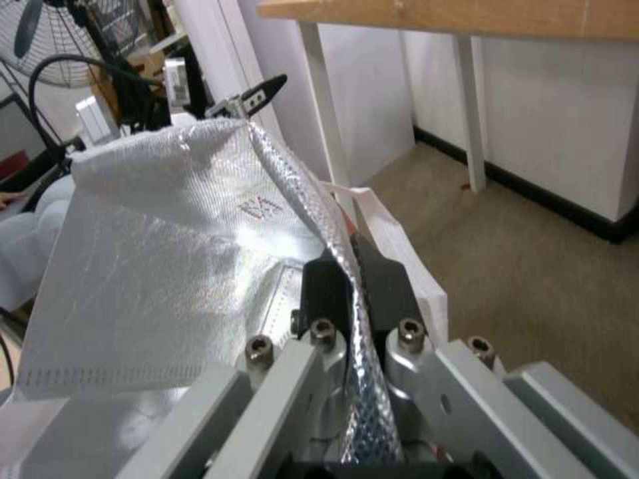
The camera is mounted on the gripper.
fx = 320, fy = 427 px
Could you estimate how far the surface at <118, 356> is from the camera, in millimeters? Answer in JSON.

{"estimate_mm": 185}

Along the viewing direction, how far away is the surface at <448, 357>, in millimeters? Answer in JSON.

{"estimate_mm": 81}

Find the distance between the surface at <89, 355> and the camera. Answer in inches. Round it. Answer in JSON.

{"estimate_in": 7}

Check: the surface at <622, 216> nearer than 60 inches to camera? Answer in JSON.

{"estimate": true}

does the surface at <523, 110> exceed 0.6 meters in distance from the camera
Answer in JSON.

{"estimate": true}

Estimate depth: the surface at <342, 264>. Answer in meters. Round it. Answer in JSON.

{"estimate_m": 0.12}

